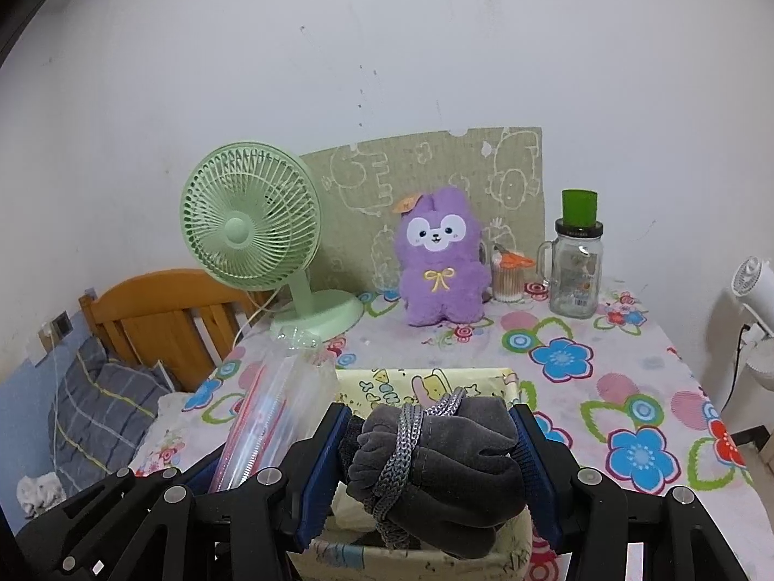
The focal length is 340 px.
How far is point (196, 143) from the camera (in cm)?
50.4
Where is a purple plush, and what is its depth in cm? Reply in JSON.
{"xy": [445, 278], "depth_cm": 48.2}
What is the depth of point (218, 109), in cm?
46.7
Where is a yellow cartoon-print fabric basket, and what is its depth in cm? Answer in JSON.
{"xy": [399, 573], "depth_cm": 13.8}
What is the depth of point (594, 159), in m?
0.477
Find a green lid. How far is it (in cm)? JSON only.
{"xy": [578, 202], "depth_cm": 40.1}
